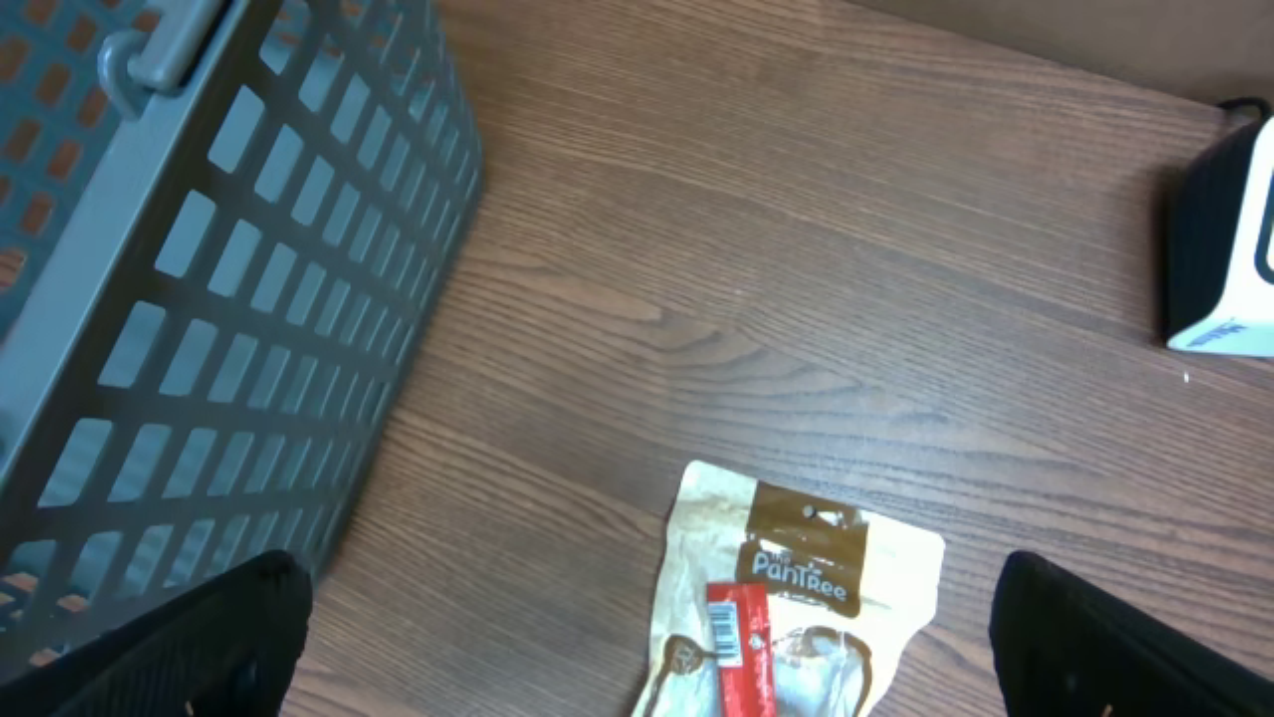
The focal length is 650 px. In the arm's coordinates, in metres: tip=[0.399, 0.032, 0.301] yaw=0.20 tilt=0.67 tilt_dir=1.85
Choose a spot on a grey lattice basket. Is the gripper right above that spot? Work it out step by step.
Grey lattice basket: pixel (202, 299)
Going straight down, the gripper lands at: (664, 519)
Error right in the picture ≈ -0.145 m
Error up in the picture ≈ 0.072 m
Picture right, in the arm's axes = (cos(yaw), sin(yaw)) = (cos(0.20), sin(0.20)) = (0.980, 0.199)
Picture up, in the arm's axes = (-sin(yaw), cos(yaw)) = (-0.199, 0.980)
Move = error right * picture right + error up * picture up = -0.145 * (0.980, 0.199) + 0.072 * (-0.199, 0.980) = (-0.156, 0.042) m
Target = tip + move = (0.399, 0.032) + (-0.156, 0.042) = (0.243, 0.074) m
Length of the move = sqrt((-0.156)^2 + 0.042^2) = 0.162 m
Lined up (within 0.02 m)? 0.162 >= 0.02, so no
